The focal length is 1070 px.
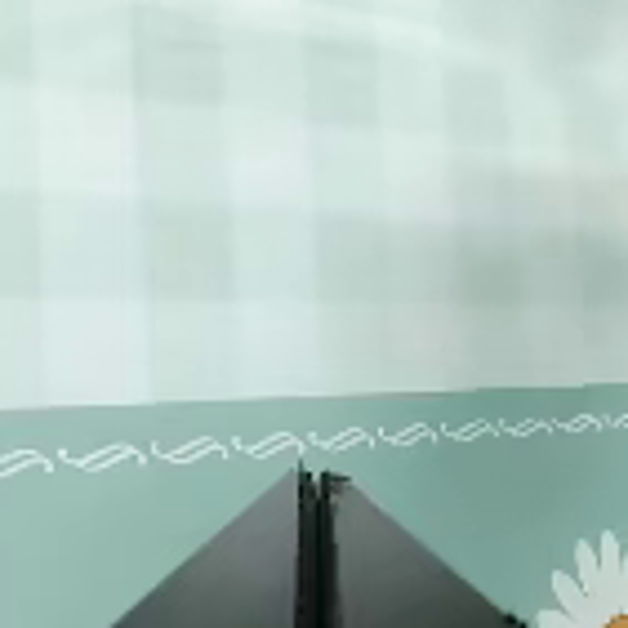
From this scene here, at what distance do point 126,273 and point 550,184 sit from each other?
9.05 inches

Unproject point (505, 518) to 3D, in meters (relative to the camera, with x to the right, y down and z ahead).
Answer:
(0.086, 0.092, 0.478)

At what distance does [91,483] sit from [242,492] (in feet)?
0.20

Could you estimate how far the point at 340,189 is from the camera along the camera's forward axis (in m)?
0.46

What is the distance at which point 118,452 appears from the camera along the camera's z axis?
386mm

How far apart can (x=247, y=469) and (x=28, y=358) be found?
0.09 metres

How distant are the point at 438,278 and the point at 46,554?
0.21 meters

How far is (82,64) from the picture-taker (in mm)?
403

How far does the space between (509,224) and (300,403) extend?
14.7 cm

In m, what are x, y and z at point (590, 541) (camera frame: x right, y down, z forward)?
(0.131, 0.108, 0.504)

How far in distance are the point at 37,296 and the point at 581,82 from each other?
0.31 metres

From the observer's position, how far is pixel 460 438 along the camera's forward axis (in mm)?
471

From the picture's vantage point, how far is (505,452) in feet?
1.59

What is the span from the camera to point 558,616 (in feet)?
1.59

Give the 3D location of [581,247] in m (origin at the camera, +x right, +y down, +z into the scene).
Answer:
(0.133, -0.033, 0.532)

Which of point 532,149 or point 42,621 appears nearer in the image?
point 42,621

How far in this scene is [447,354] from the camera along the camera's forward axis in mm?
475

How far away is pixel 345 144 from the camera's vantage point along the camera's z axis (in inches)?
18.21

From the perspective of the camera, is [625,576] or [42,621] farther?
[625,576]

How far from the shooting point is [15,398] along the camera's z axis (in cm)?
36.9
